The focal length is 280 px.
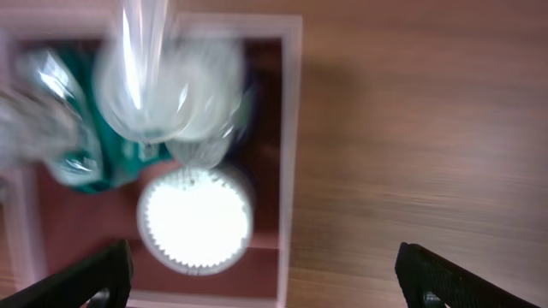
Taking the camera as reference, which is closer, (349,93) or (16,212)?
(349,93)

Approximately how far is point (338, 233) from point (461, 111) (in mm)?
157

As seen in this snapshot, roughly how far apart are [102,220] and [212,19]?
22.7 cm

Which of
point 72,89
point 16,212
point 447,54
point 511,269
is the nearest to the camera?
point 72,89

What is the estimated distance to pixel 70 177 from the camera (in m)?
0.132

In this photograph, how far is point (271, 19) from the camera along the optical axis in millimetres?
242

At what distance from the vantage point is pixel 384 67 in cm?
24.3

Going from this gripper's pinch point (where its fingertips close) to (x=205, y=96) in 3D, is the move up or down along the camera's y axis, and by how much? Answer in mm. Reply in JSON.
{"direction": "up", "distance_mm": 61}

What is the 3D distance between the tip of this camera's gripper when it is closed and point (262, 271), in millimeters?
206

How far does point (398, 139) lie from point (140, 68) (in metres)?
0.218

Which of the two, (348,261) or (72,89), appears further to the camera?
(348,261)

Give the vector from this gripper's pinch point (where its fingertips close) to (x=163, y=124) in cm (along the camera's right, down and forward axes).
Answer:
(-5.0, -4.8, 3.5)

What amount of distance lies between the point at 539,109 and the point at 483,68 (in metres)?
0.062

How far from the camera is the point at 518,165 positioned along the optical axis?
0.249 m

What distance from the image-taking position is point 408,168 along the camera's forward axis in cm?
25.6

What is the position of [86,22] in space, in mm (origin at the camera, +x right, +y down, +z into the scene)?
(-171, -120, 253)

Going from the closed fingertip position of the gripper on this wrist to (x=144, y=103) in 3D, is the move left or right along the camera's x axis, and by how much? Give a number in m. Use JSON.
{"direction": "left", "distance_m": 0.057}

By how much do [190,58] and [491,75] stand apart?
0.255 m

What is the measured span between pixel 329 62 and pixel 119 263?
0.719 ft

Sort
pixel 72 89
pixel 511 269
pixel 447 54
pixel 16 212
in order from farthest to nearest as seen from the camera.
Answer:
pixel 16 212 → pixel 511 269 → pixel 447 54 → pixel 72 89

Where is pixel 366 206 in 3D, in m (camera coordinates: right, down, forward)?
(0.090, 0.051, 0.264)

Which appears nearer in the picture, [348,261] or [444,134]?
[444,134]

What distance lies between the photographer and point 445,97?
9.59 inches

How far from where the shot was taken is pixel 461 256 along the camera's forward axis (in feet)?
0.875

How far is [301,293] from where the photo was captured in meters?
0.284

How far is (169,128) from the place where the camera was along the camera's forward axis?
13.1 centimetres

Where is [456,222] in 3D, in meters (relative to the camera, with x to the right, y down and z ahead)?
(0.176, 0.066, 0.262)
